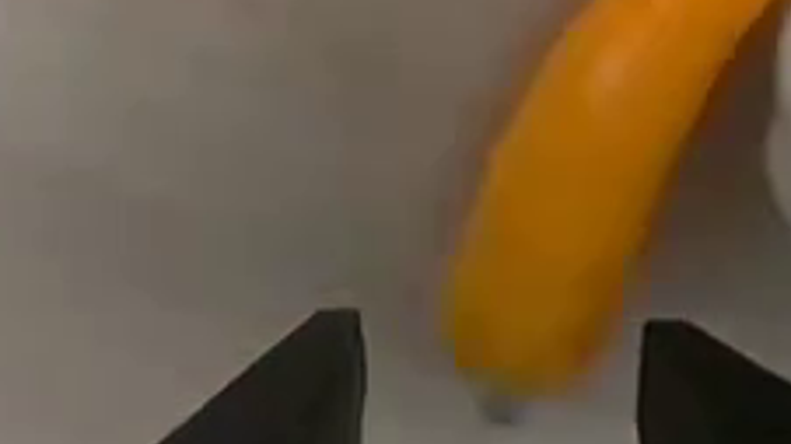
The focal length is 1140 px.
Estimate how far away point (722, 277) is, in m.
0.110
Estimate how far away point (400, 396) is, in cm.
12.4
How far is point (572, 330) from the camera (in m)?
0.097
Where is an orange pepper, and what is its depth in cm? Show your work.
Location: (645, 50)
Endpoints: (549, 55), (687, 132)
Size in pixels = sqrt((687 - 549)^2 + (132 - 55)^2) = 158 px
Actual size ≈ 1.2 cm
Distance from the camera = focal length * actual size / size in pixels = 1140 * 1.2 / 158 = 8.7 cm
